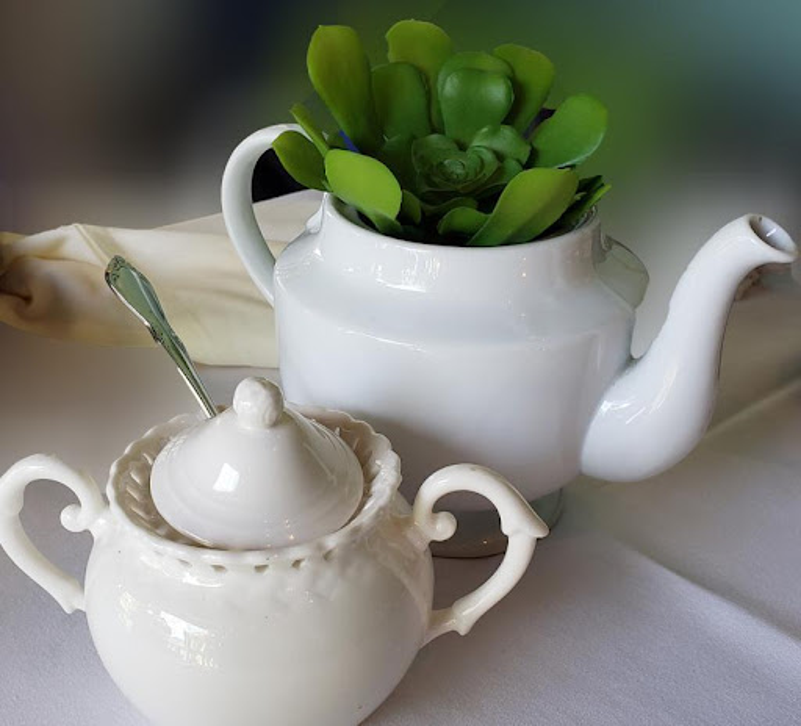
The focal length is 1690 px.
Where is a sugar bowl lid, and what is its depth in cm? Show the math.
Position in the image: (257, 476)
Opposite edges: (150, 479), (362, 473)
Size in the image = sqrt((362 - 150)**2 + (479 - 473)**2) = 212 px
Actual size ~ 6.9 cm
Depth = focal length * actual size / size in the image = 1690 * 6.9 / 212 = 55.0 cm
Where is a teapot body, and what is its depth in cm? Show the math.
Position in the image: (454, 345)
Opposite edges: (276, 301), (607, 385)
Size in the image = sqrt((607 - 276)**2 + (385 - 301)**2) = 341 px
Actual size ~ 12.5 cm
Depth = focal length * actual size / size in the image = 1690 * 12.5 / 341 = 62.0 cm
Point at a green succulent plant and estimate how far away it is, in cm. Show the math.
Position in the image: (445, 140)
Opposite edges: (298, 105), (607, 186)
Size in the image = sqrt((607 - 298)**2 + (186 - 105)**2) = 319 px
Actual size ~ 12.0 cm
Depth = focal length * actual size / size in the image = 1690 * 12.0 / 319 = 63.6 cm
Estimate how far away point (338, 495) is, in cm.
55.5
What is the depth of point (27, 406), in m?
0.770
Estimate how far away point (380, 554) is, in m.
0.555
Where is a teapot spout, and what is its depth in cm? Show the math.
Position in the image: (679, 359)
Opposite edges: (610, 478), (764, 218)
Size in the image = sqrt((764 - 610)**2 + (478 - 218)**2) = 302 px
Actual size ~ 11.2 cm
Depth = focal length * actual size / size in the image = 1690 * 11.2 / 302 = 62.7 cm
